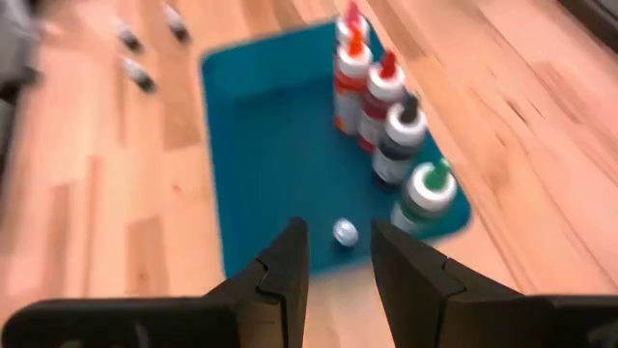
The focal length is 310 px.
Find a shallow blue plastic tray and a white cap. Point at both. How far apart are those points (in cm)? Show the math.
Shallow blue plastic tray: pixel (293, 168), depth ≈ 33.6 cm
White cap: pixel (407, 133), depth ≈ 23.1 cm
Gap in the image plane ≈ 9.3 cm
Depth gap = 33.6 - 23.1 = 10.5 cm
Total distance = √(gap in the image plane² + depth gap²) = √(9.3² + 10.5²) = 14.0 cm
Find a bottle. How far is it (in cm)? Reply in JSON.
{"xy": [384, 95], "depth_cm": 25.5}
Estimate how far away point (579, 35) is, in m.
0.380
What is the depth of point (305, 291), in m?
0.088
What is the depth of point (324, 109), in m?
0.367
